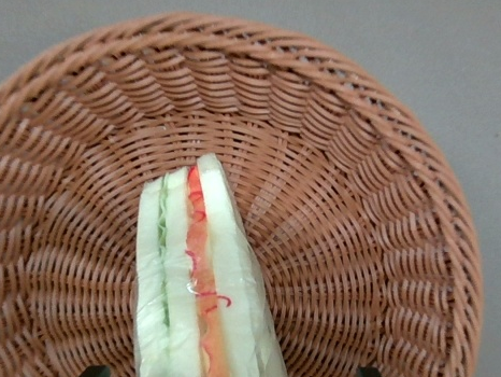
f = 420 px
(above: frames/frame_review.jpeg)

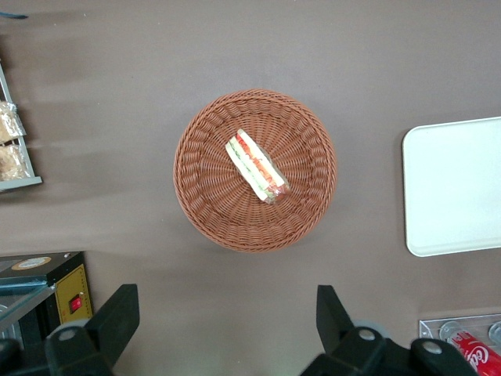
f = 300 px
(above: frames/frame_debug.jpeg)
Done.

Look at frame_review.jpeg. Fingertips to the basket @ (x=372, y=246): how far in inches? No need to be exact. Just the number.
5
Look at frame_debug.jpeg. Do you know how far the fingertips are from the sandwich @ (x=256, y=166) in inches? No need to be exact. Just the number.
14
